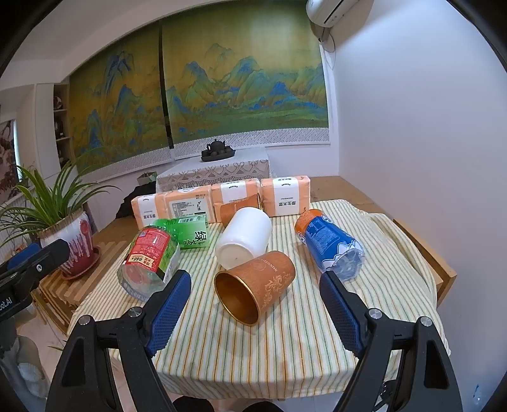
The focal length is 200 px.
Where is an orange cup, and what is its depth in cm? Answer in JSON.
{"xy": [256, 289], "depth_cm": 19.0}
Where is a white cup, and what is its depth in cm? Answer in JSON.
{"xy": [245, 235], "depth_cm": 27.7}
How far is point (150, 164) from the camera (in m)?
1.754
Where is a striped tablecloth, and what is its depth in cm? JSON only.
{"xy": [285, 349], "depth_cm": 18.0}
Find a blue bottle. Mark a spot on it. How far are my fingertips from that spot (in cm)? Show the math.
Where the fingertips would meet: at (255, 273), depth ≈ 12.9 cm
Blue bottle: at (329, 244), depth ≈ 24.6 cm
Ahead = object depth - fingertip depth = 24.6 - 12.9 = 11.7 cm
Right of the fingertips ≈ 9.9 cm
Down from the fingertips ≈ -0.4 cm
Total distance = √(ahead² + right² + down²) = √(11.7² + 9.9² + (-0.4)²) = 15.3 cm
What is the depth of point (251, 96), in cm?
150.1
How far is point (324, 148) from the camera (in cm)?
170.5
